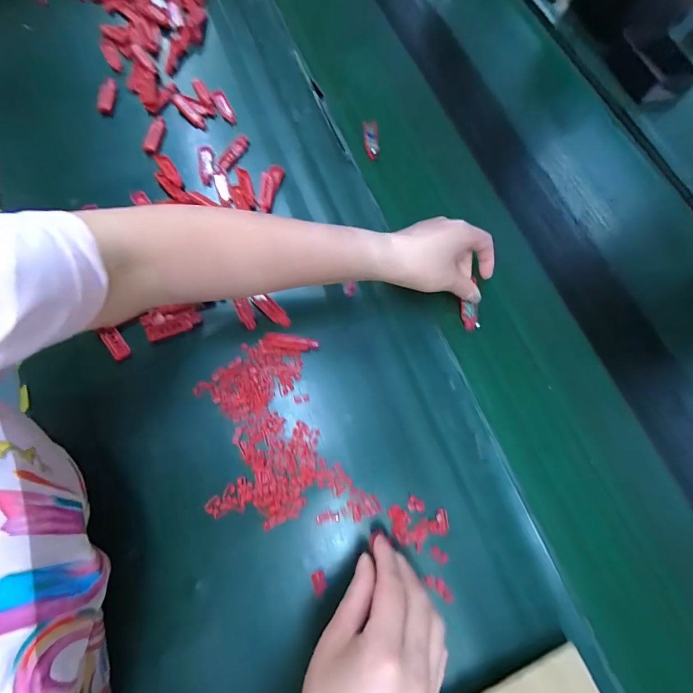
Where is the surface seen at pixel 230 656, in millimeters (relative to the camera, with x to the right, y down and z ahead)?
(-95, 255, 287)

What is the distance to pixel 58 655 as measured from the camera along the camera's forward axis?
0.181 meters

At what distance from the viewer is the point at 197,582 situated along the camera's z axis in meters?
0.301

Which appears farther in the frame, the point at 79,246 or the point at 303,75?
the point at 303,75

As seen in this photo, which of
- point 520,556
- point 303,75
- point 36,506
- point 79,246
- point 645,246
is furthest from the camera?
point 645,246

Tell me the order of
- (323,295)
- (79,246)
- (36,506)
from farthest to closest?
(323,295)
(79,246)
(36,506)

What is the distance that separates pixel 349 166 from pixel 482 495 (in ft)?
1.361

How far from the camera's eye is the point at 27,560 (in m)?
0.173

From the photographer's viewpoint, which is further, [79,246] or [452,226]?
[452,226]

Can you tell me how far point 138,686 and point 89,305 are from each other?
11.48 inches

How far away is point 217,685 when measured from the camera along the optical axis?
0.279 meters

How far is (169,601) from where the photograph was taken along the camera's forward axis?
0.958ft

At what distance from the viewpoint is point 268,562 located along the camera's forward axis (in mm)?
316

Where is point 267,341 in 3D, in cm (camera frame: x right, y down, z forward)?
(-8.1, -0.5, 35.7)

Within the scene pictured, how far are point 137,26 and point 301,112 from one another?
29.1cm

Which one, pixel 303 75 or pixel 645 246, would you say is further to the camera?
pixel 645 246

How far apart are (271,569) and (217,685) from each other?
8.6 centimetres

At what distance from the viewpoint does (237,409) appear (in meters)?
0.339

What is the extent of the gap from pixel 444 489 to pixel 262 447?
0.192 meters

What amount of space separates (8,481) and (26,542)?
3.2 centimetres

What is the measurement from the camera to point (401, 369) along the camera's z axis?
0.408 metres

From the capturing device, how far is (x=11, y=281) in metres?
0.185

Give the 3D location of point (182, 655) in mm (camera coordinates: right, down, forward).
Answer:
(-133, 249, 281)
